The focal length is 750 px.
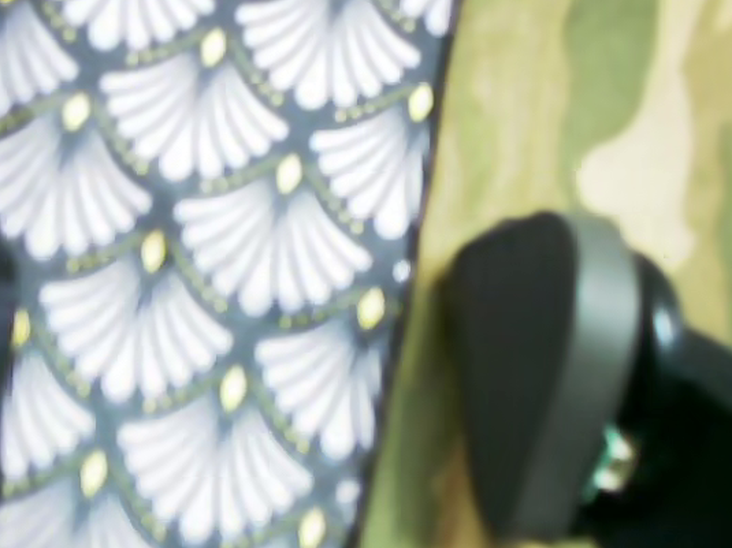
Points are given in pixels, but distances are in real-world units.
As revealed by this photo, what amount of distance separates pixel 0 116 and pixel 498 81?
90mm

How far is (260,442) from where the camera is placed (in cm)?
12.8

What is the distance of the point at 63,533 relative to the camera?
120 millimetres

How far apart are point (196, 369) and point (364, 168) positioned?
0.155ft

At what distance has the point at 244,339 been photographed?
0.426 ft

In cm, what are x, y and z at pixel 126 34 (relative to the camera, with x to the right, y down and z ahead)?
(-4.4, -4.4, 13.4)

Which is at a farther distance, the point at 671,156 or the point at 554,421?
the point at 671,156

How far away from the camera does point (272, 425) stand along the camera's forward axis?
0.422ft

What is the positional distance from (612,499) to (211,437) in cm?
6.8

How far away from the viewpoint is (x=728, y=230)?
148 millimetres

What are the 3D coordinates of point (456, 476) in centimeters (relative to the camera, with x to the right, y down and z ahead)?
(1.5, 3.5, 13.0)

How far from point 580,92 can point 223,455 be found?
9.2cm

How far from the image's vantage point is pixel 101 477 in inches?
4.82

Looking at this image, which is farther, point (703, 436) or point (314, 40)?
point (314, 40)

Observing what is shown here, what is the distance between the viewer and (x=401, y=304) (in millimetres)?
135

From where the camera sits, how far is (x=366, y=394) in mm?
132

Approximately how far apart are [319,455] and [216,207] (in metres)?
0.05

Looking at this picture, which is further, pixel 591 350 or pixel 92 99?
pixel 92 99

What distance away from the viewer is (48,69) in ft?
0.43

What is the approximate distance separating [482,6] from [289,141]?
43 mm

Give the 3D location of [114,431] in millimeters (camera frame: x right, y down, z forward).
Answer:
(-44, 28, 124)
